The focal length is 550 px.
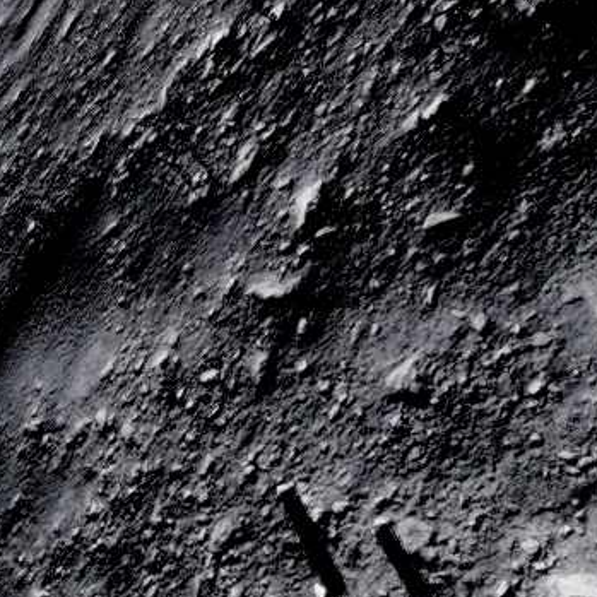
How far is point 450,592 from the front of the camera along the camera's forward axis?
3.27ft

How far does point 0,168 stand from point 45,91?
1.75 ft

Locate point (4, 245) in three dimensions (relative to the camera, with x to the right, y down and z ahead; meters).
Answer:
(-1.54, -0.28, 2.68)

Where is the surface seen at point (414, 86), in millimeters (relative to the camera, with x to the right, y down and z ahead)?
(293, -553, 1467)

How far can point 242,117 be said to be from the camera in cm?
188

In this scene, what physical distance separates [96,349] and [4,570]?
31.3 inches

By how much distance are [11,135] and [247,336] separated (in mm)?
2613

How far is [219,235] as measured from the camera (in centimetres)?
172

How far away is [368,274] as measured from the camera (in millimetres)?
1338

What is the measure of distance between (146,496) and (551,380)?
1.07 metres

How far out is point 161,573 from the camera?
54.0 inches

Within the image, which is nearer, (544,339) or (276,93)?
(544,339)

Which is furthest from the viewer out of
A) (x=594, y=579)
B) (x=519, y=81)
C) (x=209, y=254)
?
(x=209, y=254)

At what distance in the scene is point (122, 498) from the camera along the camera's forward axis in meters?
1.55

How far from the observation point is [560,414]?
100 centimetres

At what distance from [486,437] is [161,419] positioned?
913mm

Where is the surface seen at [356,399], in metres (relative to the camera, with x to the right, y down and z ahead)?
(0.12, 0.22, 1.24)

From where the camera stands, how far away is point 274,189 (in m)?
1.64

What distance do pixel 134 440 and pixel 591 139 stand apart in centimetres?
138

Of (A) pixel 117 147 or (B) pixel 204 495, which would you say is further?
(A) pixel 117 147

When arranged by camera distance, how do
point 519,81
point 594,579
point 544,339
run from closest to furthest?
point 594,579 → point 544,339 → point 519,81

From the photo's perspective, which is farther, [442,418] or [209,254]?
[209,254]

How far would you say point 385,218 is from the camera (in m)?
1.37
